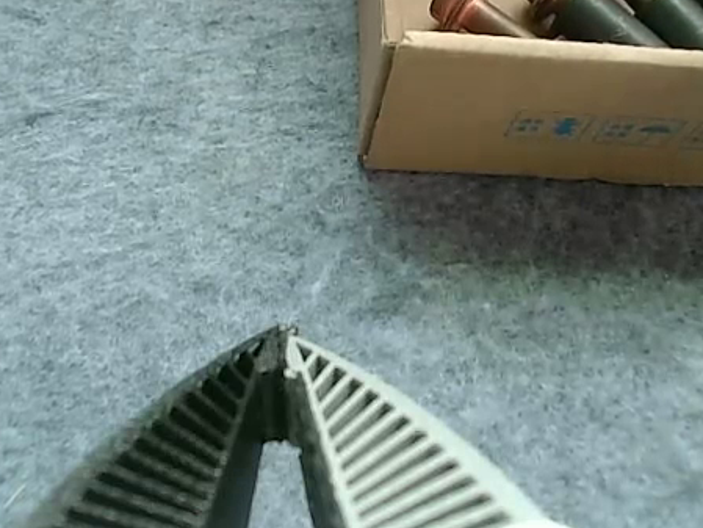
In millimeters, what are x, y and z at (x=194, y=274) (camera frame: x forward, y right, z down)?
(177, -40, 3)

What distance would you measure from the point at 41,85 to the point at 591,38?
0.15 meters

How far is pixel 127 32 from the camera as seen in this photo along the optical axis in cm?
20.5

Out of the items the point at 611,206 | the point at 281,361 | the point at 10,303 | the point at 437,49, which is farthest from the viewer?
the point at 611,206

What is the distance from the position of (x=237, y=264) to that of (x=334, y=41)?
0.254 feet

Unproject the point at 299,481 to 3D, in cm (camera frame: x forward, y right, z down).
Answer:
(16.1, -1.2, 4.9)

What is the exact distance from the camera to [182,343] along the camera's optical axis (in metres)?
0.17

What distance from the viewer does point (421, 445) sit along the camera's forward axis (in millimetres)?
98

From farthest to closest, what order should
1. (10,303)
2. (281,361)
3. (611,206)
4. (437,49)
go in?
1. (611,206)
2. (10,303)
3. (437,49)
4. (281,361)

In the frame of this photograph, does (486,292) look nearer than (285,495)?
No

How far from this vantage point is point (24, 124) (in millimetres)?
189

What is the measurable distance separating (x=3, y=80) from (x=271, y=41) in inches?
3.01

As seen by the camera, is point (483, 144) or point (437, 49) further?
point (483, 144)

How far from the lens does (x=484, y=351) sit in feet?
0.58

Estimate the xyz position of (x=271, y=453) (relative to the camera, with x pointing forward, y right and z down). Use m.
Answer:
(0.163, -0.018, 0.043)

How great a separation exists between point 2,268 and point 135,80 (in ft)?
0.21

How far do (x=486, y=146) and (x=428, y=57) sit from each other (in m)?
0.04

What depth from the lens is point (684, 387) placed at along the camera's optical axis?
0.589ft

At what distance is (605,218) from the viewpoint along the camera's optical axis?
195 millimetres

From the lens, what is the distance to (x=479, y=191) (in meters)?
0.20

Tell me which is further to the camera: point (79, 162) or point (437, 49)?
point (79, 162)

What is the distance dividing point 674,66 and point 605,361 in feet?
0.24

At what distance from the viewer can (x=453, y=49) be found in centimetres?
14.5
